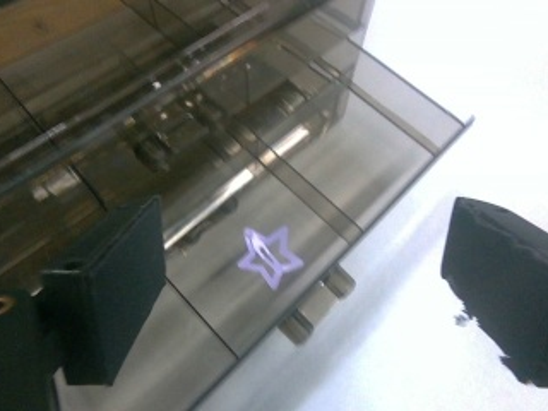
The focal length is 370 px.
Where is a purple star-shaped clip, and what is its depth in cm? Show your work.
Pixel: (261, 261)
Edges: (241, 259), (296, 256)
Apparent size = sqrt((296 - 241)^2 + (259 - 256)^2) = 55 px
Real size: about 3.0 cm
Depth = focal length * real size / apparent size = 370 * 3.0 / 55 = 20.2 cm
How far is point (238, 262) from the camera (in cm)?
20.1
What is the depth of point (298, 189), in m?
0.223
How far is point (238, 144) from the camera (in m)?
0.183
